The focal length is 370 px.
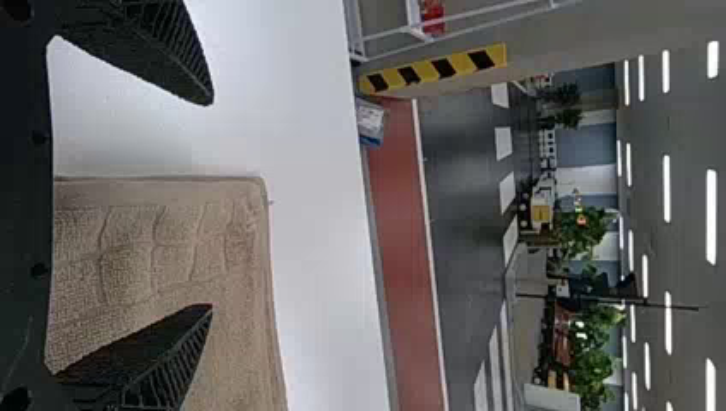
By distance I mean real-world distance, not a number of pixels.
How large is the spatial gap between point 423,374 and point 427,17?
8.170ft

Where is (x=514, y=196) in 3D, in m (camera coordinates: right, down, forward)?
(3.296, -0.171, 8.063)

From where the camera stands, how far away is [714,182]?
15.364 feet

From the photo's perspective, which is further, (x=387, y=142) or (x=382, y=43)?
(x=387, y=142)

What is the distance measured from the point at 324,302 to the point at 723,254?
6.152 m

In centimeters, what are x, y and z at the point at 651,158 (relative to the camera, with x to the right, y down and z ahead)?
(627.0, -99.1, 798.4)

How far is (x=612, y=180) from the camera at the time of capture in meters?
13.371

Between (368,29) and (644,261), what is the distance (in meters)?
10.354

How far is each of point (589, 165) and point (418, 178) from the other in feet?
43.917

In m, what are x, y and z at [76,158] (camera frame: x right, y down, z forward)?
(-0.160, -0.025, 0.205)

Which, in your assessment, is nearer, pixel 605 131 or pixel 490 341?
pixel 490 341

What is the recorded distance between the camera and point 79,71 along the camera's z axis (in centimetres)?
20.7

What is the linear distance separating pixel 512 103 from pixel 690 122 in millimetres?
3613

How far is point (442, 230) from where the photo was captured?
3.460m

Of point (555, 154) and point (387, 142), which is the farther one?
point (555, 154)

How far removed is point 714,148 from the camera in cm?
469.5

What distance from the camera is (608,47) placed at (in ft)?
5.610

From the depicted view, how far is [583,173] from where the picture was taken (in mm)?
13799

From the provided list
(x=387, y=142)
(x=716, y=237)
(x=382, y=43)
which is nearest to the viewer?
(x=382, y=43)

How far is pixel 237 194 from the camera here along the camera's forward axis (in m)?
0.276

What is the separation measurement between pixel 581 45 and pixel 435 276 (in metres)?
2.121

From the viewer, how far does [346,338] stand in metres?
0.429

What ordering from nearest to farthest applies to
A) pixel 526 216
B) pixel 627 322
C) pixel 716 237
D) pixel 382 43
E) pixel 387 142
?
pixel 382 43 → pixel 387 142 → pixel 716 237 → pixel 526 216 → pixel 627 322
